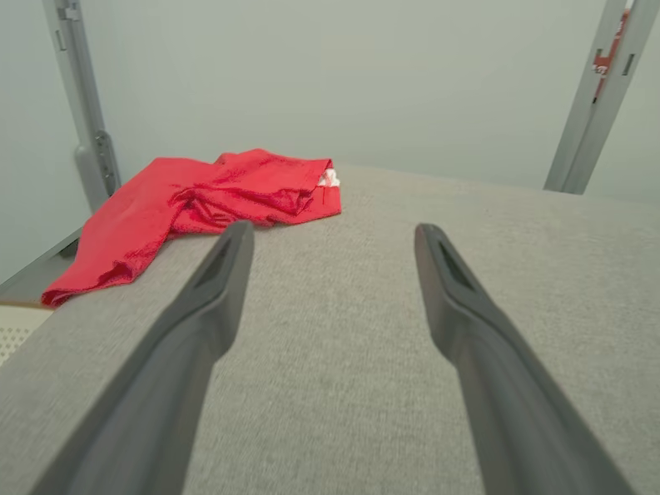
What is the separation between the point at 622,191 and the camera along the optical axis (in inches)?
29.86

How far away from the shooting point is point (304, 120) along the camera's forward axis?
2.661 feet

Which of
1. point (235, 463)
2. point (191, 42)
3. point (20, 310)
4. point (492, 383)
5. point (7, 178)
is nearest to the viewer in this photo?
point (492, 383)

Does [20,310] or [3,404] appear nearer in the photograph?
[3,404]

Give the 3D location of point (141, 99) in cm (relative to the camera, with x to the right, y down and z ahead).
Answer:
(-41.7, -33.0, 86.1)

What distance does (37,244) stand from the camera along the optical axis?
768 millimetres

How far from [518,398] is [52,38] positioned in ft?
3.070

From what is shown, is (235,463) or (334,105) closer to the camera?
(235,463)

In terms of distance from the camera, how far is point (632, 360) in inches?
10.67

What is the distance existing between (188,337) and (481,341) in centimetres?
5.5

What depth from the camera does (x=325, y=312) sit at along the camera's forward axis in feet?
0.977

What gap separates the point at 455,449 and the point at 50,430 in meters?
0.223

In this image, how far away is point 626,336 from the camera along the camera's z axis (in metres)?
0.287

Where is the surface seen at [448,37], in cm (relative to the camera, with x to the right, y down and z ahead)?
(20.6, -36.6, 67.5)

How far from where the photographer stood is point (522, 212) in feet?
1.396

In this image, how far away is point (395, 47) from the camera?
70.1 centimetres

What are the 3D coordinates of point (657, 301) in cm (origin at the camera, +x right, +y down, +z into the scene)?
(25.5, 4.2, 31.8)

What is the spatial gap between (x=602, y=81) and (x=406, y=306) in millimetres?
640

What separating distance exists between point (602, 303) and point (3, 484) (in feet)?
1.304

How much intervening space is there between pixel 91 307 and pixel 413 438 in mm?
249

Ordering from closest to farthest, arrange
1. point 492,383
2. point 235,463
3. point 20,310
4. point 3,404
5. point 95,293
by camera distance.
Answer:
point 492,383
point 235,463
point 3,404
point 95,293
point 20,310

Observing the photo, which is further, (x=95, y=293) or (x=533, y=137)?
(x=533, y=137)

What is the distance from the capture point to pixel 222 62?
0.780 meters
